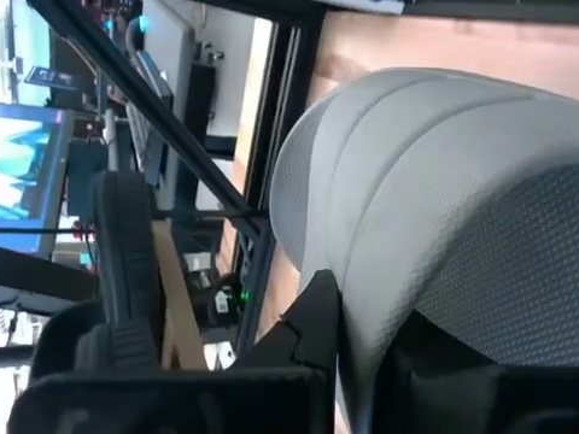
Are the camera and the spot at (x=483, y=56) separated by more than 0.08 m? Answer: yes
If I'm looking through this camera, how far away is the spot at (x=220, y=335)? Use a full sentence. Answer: Along the camera's viewing axis, the spot at (x=220, y=335) is 0.472 m out.
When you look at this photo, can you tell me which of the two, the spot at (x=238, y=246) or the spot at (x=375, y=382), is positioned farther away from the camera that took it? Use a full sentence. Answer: In terms of distance to the camera, between the spot at (x=238, y=246) and the spot at (x=375, y=382) the larger belongs to the spot at (x=238, y=246).
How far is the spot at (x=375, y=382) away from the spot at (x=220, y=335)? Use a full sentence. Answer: The 3D distance between the spot at (x=375, y=382) and the spot at (x=220, y=335) comes to 0.428 m.
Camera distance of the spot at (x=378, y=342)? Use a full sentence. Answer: In this image, the depth of the spot at (x=378, y=342) is roughly 0.069 m.
